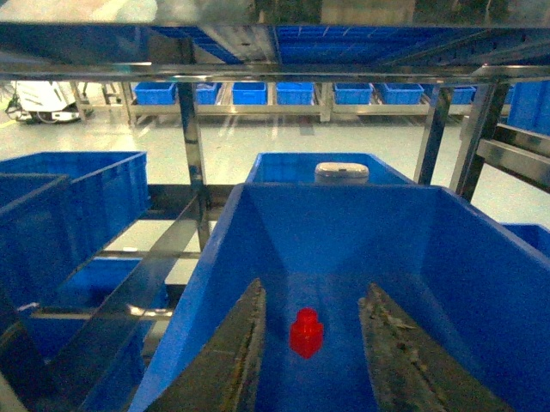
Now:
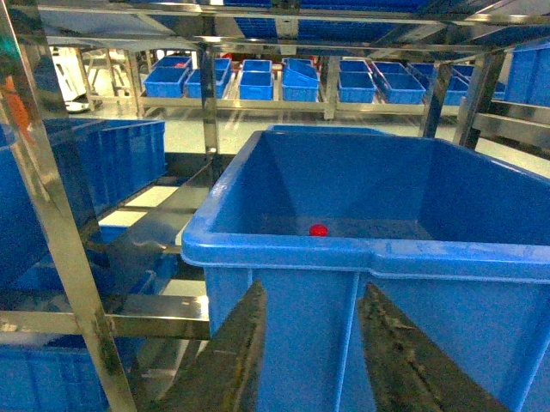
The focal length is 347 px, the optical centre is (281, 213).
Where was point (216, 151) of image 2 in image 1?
[203, 181]
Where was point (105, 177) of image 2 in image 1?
[74, 234]
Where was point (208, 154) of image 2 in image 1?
[193, 184]
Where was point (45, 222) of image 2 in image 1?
out of view
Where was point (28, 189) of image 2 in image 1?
out of view
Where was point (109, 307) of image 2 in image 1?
out of view
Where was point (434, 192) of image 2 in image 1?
[437, 248]
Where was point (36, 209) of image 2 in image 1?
out of view
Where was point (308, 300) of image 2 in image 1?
out of view
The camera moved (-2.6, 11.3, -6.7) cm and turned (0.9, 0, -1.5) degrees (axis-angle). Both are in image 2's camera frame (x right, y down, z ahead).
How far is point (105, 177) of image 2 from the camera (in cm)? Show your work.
Match in image 1: (74, 234)
Lens distortion: small
Without the rotation = (74, 234) rotated by (-0.9, 0, 1.5) degrees = (73, 234)
Parallax in y = 234 - 177 = 57 px
Pixels from centre = 234 - 213 = 21 px
Depth = (focal length · move down - pixels from centre · move ahead) / parallax = (347 · 11.3 - 21 · (-6.7)) / 57 = (3921.1 - (-140.7)) / 57 = 4061.8 / 57 = 71.3 cm
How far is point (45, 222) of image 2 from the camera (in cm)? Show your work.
Match in image 1: out of view, so can't triangulate
Depth by eye ≈ 33.9 cm
